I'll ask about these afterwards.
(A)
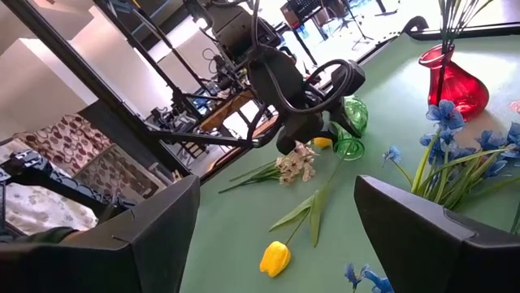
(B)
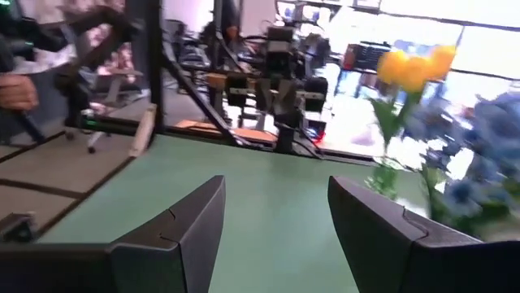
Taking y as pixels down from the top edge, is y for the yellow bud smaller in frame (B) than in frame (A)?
yes

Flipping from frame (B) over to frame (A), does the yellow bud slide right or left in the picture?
left

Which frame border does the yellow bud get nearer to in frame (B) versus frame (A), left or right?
right

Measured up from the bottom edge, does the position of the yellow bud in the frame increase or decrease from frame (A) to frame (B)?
increase

